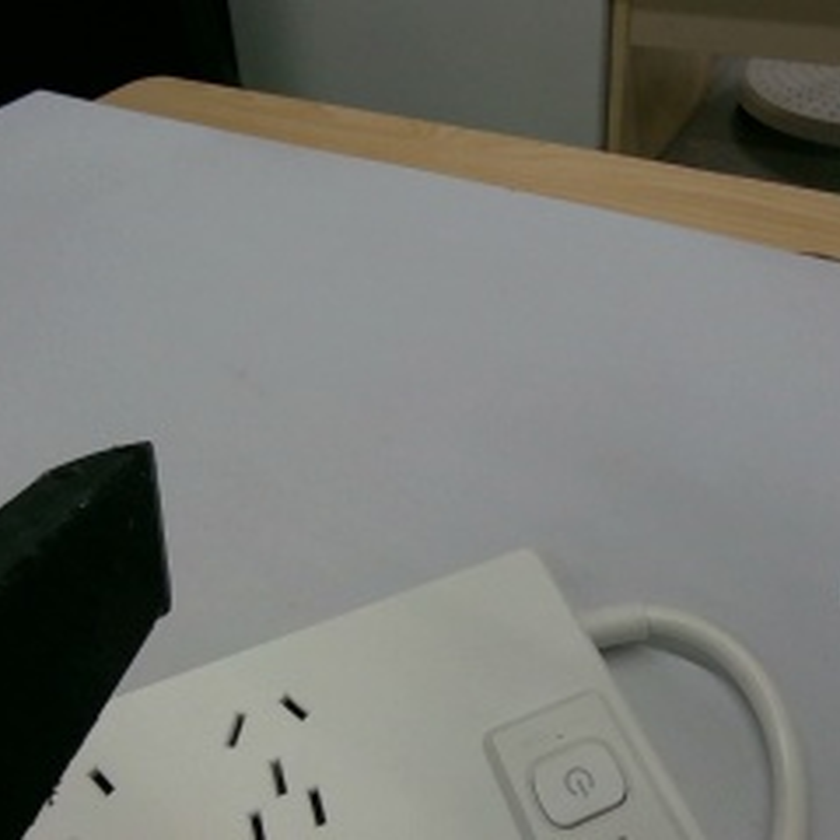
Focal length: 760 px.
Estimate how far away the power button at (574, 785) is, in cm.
15.7
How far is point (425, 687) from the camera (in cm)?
17.4
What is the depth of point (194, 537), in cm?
24.2
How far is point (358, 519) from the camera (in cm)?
24.2
